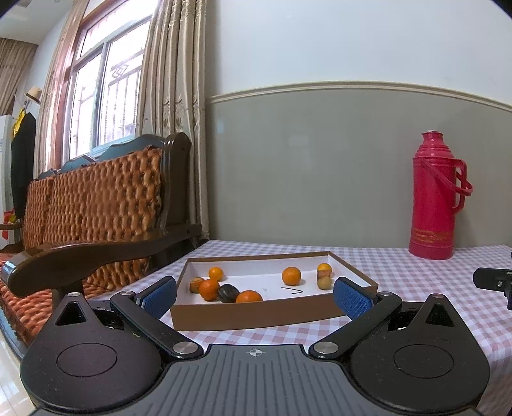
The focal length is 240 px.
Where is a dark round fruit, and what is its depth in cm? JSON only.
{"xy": [228, 293], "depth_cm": 38.2}
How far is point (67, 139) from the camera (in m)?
1.422
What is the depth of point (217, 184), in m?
0.893
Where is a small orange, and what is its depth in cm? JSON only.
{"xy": [248, 295], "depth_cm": 35.6}
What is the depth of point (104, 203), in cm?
81.9
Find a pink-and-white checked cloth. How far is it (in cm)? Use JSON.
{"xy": [413, 277], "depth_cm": 45.2}
